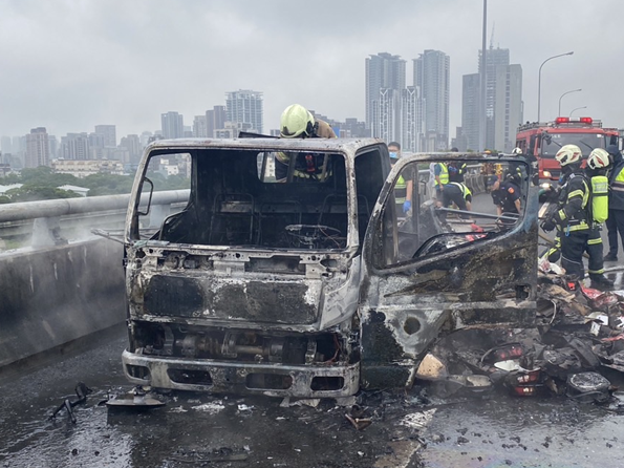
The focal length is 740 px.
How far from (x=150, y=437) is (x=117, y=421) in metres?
0.40

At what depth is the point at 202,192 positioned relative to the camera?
6.55 metres

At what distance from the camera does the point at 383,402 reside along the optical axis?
523cm

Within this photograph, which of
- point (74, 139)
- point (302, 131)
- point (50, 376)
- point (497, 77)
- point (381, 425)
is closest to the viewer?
point (381, 425)

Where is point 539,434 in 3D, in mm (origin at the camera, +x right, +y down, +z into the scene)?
(1471, 1297, 4678)

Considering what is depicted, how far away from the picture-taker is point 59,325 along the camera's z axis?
268 inches

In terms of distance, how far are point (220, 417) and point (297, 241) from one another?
5.48 ft

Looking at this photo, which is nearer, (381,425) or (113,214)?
(381,425)

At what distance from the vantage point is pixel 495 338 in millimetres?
5849

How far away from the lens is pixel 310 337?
16.6 feet

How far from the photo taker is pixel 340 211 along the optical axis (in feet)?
21.0

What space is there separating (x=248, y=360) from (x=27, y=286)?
2.44 metres

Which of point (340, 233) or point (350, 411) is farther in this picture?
point (340, 233)

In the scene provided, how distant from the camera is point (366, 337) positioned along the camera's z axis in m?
5.13

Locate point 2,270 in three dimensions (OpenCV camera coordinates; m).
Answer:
(-2.50, 0.30, 6.18)

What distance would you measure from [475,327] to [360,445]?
129cm

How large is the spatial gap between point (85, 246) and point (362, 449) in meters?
4.11

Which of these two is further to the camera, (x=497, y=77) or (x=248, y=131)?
(x=497, y=77)

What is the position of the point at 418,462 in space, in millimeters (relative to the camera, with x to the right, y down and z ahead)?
(622, 1327, 4239)

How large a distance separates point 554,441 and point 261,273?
2175 millimetres

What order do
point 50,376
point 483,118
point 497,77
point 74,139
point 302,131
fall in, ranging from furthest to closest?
point 497,77 → point 483,118 → point 74,139 → point 302,131 → point 50,376

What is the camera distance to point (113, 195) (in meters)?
8.03

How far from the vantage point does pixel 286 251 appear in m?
5.06
